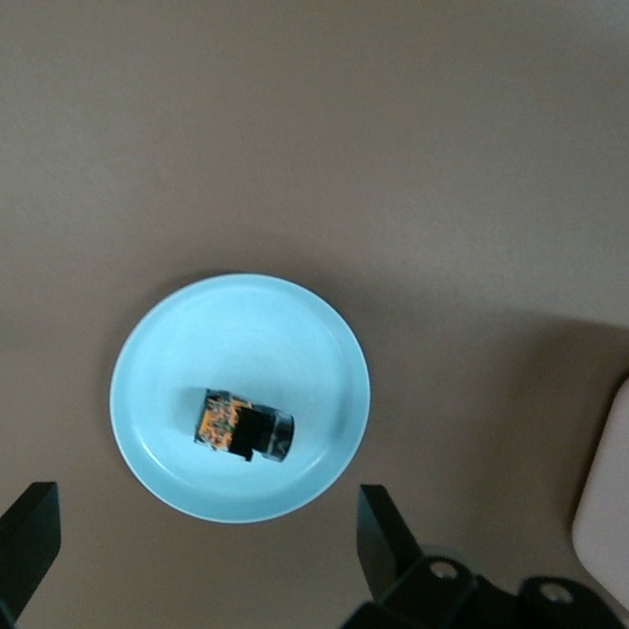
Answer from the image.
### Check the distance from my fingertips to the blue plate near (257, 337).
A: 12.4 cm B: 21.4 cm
B

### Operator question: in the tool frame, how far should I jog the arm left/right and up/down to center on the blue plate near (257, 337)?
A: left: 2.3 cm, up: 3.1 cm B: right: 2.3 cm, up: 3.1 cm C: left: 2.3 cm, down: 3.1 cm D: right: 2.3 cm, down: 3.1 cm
B

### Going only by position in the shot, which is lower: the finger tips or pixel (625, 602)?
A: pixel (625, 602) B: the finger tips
A

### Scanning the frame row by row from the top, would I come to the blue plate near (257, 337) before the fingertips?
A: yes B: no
A

